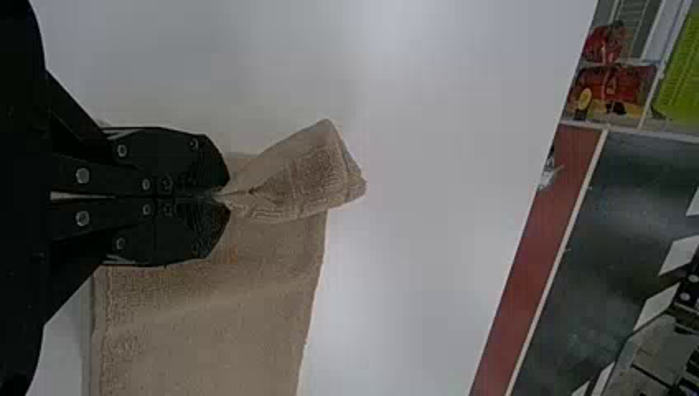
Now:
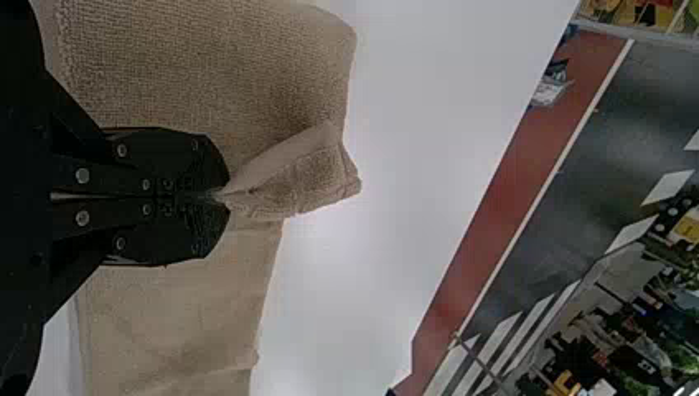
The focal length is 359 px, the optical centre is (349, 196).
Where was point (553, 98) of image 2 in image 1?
[547, 182]
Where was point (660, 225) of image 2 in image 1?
[684, 294]
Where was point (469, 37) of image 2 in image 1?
[465, 177]
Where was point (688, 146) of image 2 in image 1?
[689, 211]
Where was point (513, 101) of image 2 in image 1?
[513, 220]
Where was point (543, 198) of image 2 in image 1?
[556, 277]
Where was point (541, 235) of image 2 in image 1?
[562, 315]
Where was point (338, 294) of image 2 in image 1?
out of view
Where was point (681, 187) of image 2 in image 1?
[695, 252]
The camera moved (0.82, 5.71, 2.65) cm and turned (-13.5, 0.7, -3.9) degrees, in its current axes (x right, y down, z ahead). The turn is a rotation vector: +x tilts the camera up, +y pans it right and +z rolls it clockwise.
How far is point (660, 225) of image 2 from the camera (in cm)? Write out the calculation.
In image 1: (684, 294)
Lens distortion: small
With the camera's turn undone = (684, 294) rotated by (13.5, -0.7, 3.9) degrees = (658, 228)
Parallax in y = 228 - 225 = 3 px, too small to triangulate
Depth by eye ≈ 671.7 cm
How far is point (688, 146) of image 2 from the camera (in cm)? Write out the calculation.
In image 1: (689, 211)
Lens distortion: small
With the camera's turn undone = (689, 211) rotated by (13.5, -0.7, 3.9) degrees = (685, 149)
Parallax in x = 685 - 688 = -3 px, too small to triangulate
Depth by eye ≈ 481.9 cm
